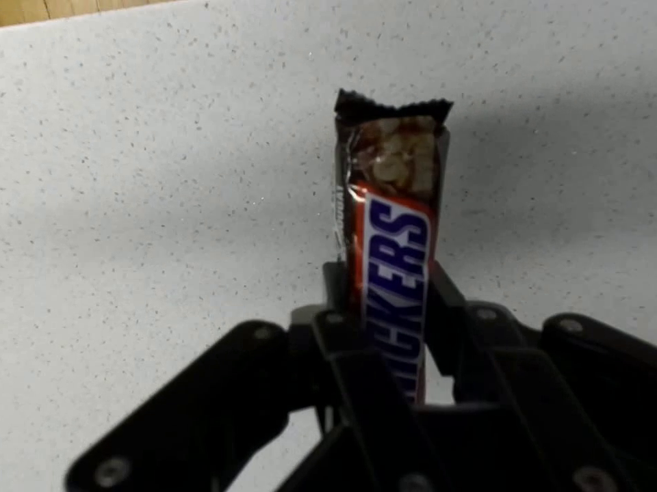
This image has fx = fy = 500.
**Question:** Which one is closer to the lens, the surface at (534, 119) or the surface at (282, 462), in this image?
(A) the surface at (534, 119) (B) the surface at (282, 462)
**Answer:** (A)

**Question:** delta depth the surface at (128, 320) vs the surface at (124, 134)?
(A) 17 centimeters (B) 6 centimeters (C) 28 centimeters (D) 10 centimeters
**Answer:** (B)

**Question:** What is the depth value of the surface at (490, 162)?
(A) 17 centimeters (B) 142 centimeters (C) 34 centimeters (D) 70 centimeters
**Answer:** (C)

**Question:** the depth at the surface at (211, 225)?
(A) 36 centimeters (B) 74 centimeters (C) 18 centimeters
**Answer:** (A)

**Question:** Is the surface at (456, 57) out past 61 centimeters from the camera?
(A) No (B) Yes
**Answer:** (A)

